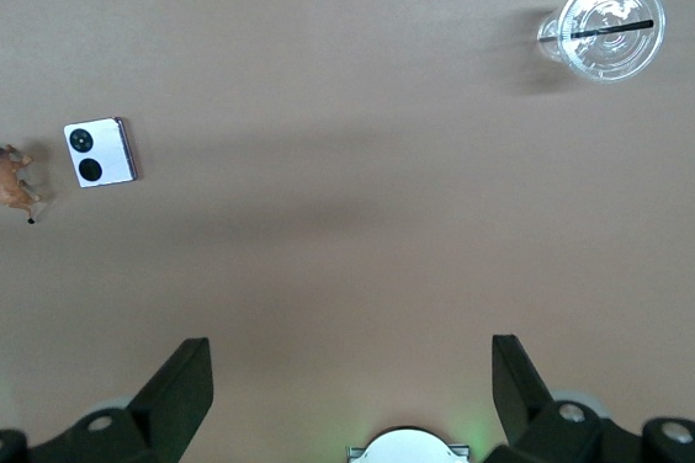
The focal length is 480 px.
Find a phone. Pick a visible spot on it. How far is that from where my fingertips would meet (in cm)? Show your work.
Where the fingertips would meet: pixel (352, 344), depth ≈ 16.4 cm
Phone: pixel (100, 154), depth ≈ 62.2 cm
Ahead = object depth − fingertip depth = 62.2 − 16.4 = 45.8 cm
Right of the fingertips ≈ -36.1 cm
Down from the fingertips ≈ -8.1 cm
Straight-line distance = √(ahead² + right² + down²) = √(45.8² + (-36.1)² + (-8.1)²) = 58.9 cm
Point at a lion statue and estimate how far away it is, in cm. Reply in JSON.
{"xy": [9, 179], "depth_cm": 61.1}
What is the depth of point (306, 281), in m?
0.668
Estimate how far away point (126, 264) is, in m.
0.675
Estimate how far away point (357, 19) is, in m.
0.584
